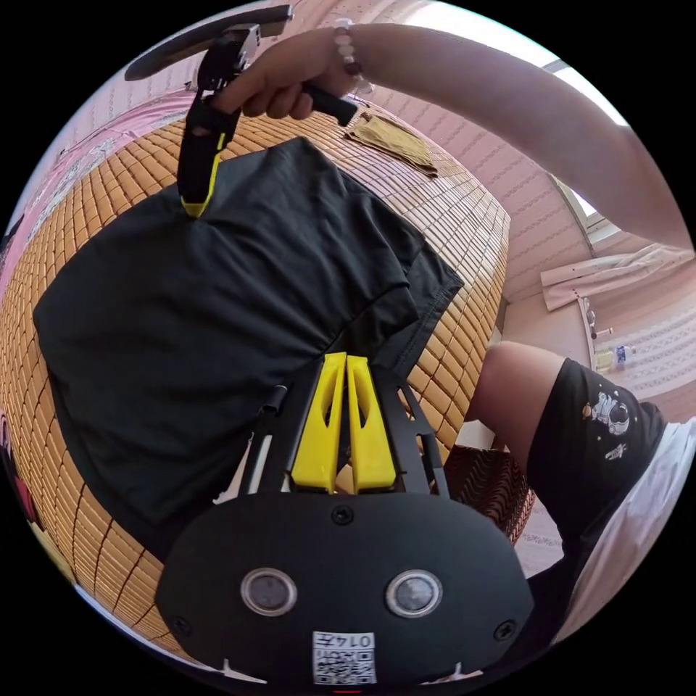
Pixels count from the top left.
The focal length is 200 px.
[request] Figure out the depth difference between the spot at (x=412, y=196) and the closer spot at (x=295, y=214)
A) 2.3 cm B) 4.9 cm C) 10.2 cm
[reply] C
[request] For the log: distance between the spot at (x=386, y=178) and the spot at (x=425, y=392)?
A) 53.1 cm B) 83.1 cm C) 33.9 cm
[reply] C
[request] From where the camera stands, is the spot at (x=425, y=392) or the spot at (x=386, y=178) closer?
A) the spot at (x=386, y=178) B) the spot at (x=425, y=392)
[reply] B
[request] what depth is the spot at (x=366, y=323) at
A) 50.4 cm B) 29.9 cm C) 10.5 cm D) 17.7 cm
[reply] D
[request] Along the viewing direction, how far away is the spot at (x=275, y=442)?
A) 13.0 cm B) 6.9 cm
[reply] B
